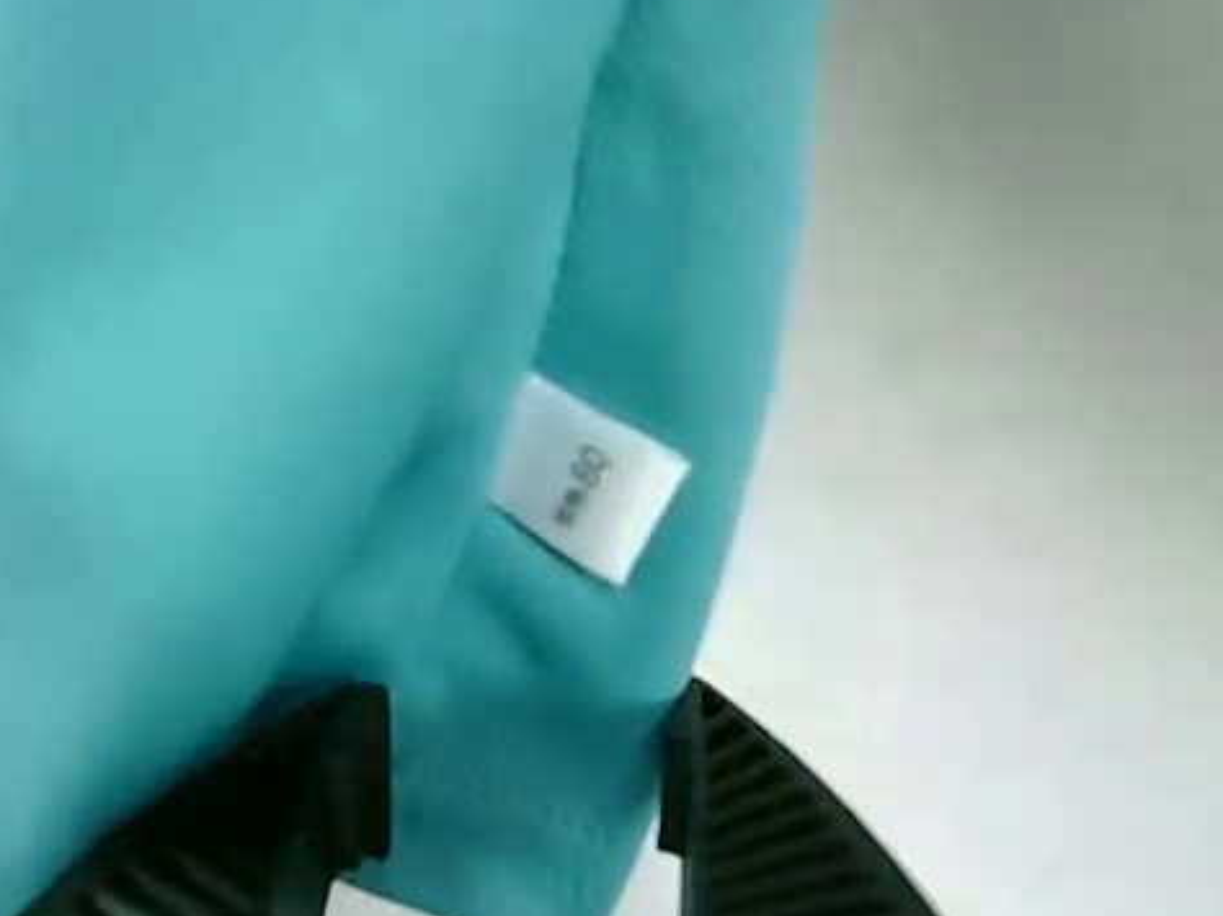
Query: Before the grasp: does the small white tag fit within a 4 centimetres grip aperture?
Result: yes
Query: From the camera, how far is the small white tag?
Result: 13.2 centimetres
